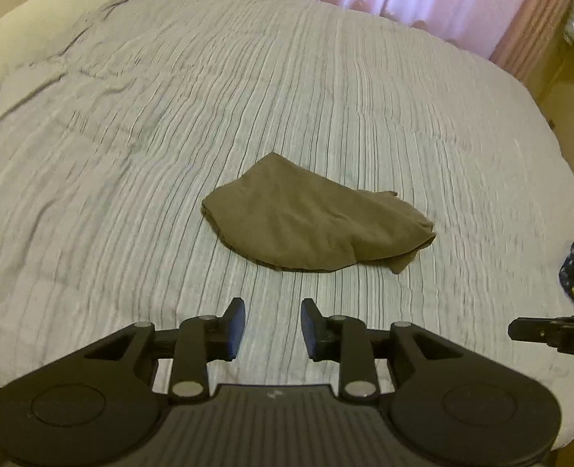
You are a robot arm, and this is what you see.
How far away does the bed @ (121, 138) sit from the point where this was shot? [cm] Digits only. 46.8
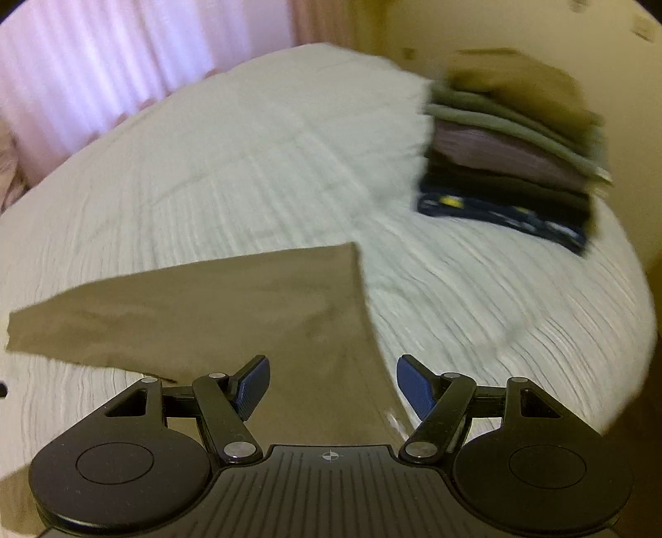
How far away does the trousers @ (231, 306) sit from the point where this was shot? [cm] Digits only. 37.9
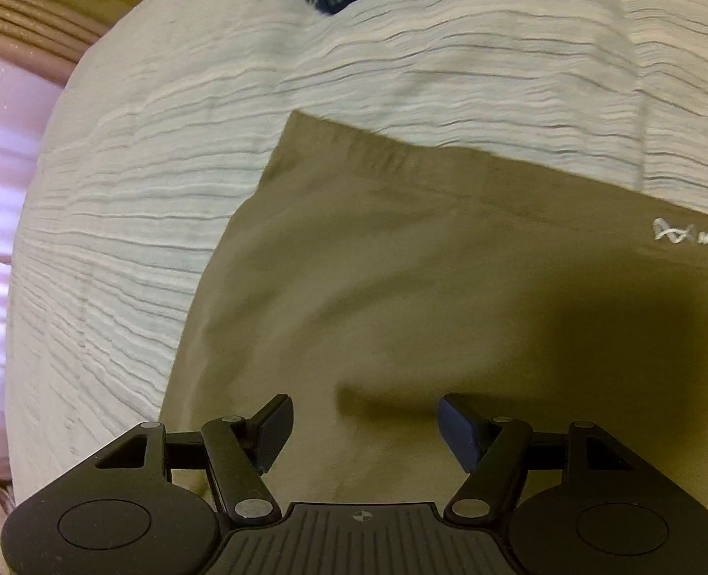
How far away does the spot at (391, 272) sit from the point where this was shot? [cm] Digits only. 18.1
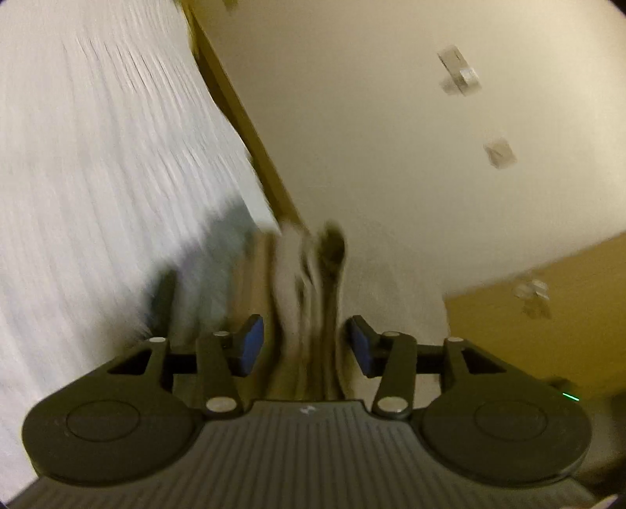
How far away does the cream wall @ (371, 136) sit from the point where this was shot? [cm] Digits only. 113.2
